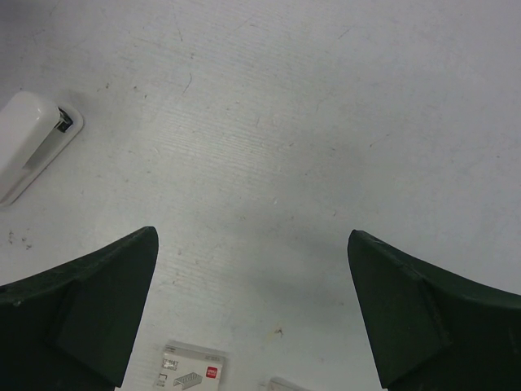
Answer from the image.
[INFO] the stapler depth along approach from the gripper tips: 10.1 centimetres
[INFO] the small box at pixel (190, 370) horizontal offset from tool tip: left: 5.3 centimetres
[INFO] the small box at pixel (190, 370) camera distance: 26.4 centimetres
[INFO] the stapler left or right of hand: left
